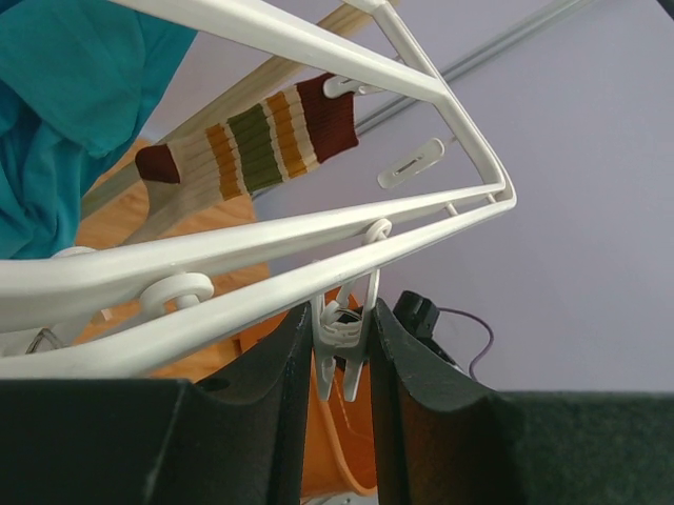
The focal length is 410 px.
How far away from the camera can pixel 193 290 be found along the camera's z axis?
0.08 metres

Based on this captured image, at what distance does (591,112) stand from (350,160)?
500mm

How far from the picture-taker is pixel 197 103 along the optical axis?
758 mm

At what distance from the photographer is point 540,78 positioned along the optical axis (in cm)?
80.9

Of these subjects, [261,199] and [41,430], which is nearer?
[41,430]

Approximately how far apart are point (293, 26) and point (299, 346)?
0.13 meters

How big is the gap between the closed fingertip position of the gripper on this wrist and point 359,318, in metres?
0.01

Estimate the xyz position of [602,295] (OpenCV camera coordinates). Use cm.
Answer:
(45.3, 6.9, 71.1)

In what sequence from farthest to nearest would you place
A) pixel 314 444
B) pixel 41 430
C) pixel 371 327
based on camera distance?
pixel 314 444 > pixel 371 327 > pixel 41 430

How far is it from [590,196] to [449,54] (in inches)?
16.19

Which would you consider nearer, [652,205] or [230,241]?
[230,241]

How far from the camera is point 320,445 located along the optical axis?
610 mm

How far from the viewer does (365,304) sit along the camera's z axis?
13.4cm

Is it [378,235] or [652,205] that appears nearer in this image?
[378,235]

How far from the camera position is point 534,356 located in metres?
0.75

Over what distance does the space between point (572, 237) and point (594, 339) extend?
18.4cm

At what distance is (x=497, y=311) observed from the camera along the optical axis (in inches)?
30.93

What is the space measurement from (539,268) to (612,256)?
0.390ft

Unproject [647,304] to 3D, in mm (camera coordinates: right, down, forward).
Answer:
(507, 82, 680)

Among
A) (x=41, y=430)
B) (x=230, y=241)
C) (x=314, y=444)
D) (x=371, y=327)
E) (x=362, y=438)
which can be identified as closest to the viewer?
(x=41, y=430)

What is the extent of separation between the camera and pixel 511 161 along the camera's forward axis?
0.81 metres

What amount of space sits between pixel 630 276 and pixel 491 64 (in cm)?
50.0

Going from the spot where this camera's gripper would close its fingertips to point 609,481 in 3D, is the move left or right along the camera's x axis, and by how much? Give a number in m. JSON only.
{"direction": "right", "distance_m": 0.020}

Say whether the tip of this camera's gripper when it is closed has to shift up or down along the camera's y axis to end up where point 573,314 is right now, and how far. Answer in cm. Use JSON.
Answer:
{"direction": "down", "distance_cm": 8.4}

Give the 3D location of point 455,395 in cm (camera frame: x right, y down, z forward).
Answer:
(1.9, 2.4, 7.0)

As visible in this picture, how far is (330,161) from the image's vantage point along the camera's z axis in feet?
3.30

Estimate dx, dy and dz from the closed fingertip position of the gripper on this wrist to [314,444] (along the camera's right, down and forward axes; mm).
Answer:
(-44, 265, 468)
